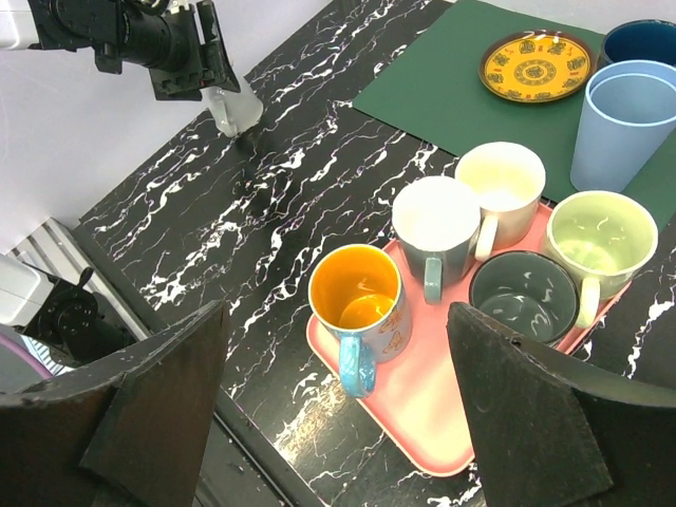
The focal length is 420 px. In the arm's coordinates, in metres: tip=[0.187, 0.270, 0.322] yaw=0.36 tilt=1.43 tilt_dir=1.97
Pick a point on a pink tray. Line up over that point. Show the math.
Pink tray: at (414, 404)
Going straight down, the gripper lands at: (419, 437)
Error right in the image ≈ -0.002 m
Error up in the image ≈ 0.032 m
Image right, in the arm's axes = (cos(yaw), sin(yaw)) = (cos(0.36), sin(0.36)) = (0.936, 0.352)
Image up, in the arm's axes = (-sin(yaw), cos(yaw)) = (-0.352, 0.936)
Move = error right · image right + error up · image up = -0.002 · (0.936, 0.352) + 0.032 · (-0.352, 0.936) = (-0.013, 0.029) m
Goal = tip + move = (0.187, 0.270) + (-0.013, 0.029) = (0.174, 0.299) m
Distance to move = √((-0.013)² + 0.029²) = 0.032 m
Already lined up (within 0.02 m)? 0.032 ≥ 0.02, so no
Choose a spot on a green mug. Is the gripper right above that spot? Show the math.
Green mug: at (602, 235)
Going straight down, the gripper lands at: (419, 437)
Error right in the image ≈ 0.204 m
Error up in the image ≈ 0.174 m
Image right, in the arm's axes = (cos(yaw), sin(yaw)) = (cos(0.36), sin(0.36)) = (0.936, 0.352)
Image up, in the arm's axes = (-sin(yaw), cos(yaw)) = (-0.352, 0.936)
Move = error right · image right + error up · image up = 0.204 · (0.936, 0.352) + 0.174 · (-0.352, 0.936) = (0.130, 0.235) m
Goal = tip + move = (0.187, 0.270) + (0.130, 0.235) = (0.317, 0.505) m
Distance to move = √(0.130² + 0.235²) = 0.269 m
Lined up (within 0.02 m)? 0.269 ≥ 0.02, so no
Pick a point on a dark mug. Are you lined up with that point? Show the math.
Dark mug: at (520, 287)
Going straight down, the gripper lands at: (419, 437)
Error right in the image ≈ 0.116 m
Error up in the image ≈ 0.129 m
Image right, in the arm's axes = (cos(yaw), sin(yaw)) = (cos(0.36), sin(0.36)) = (0.936, 0.352)
Image up, in the arm's axes = (-sin(yaw), cos(yaw)) = (-0.352, 0.936)
Move = error right · image right + error up · image up = 0.116 · (0.936, 0.352) + 0.129 · (-0.352, 0.936) = (0.063, 0.162) m
Goal = tip + move = (0.187, 0.270) + (0.063, 0.162) = (0.250, 0.432) m
Distance to move = √(0.063² + 0.162²) = 0.174 m
Lined up (within 0.02 m)? 0.174 ≥ 0.02, so no
